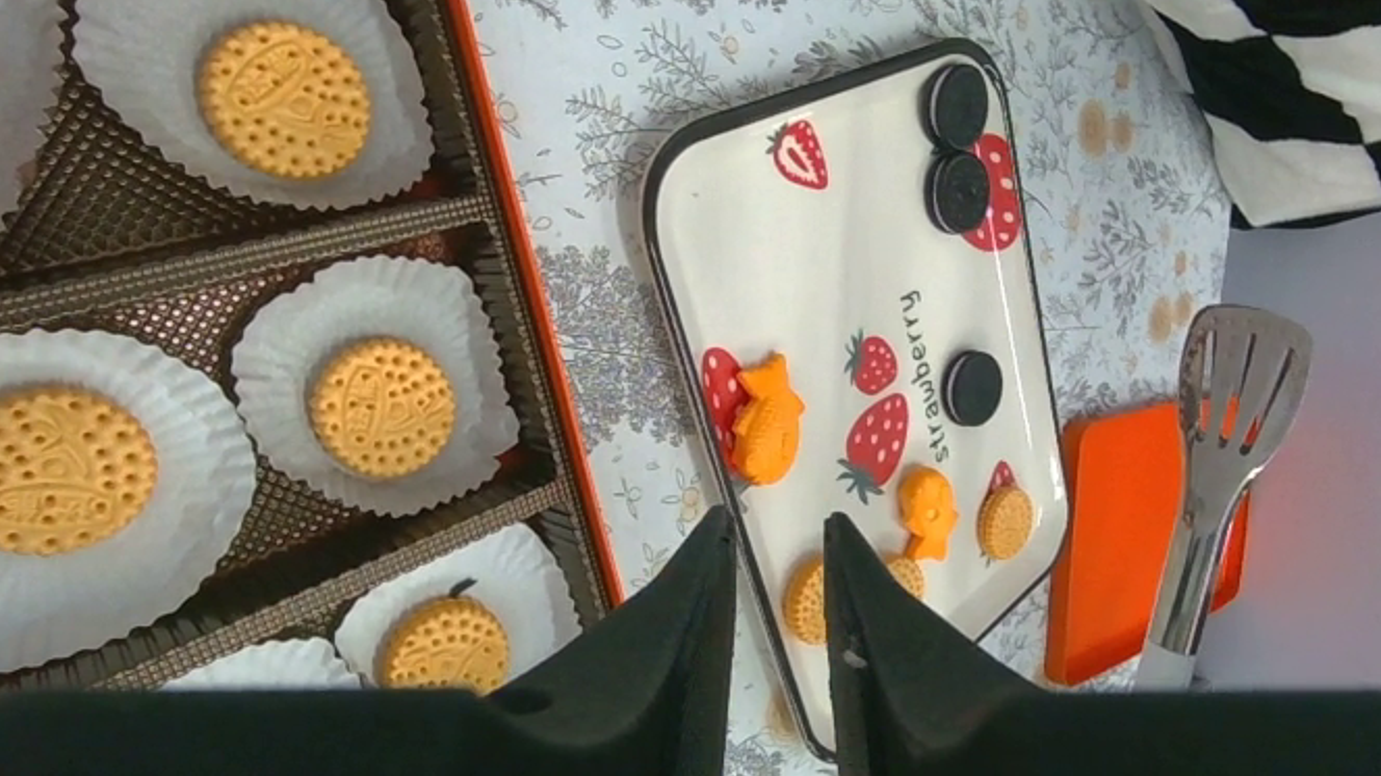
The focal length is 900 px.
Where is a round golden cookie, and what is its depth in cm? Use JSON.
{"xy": [46, 464], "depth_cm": 24.8}
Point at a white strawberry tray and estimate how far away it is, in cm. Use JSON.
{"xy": [812, 271], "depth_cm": 45.6}
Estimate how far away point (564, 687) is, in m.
0.076
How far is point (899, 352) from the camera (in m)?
0.508
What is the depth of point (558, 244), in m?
0.363
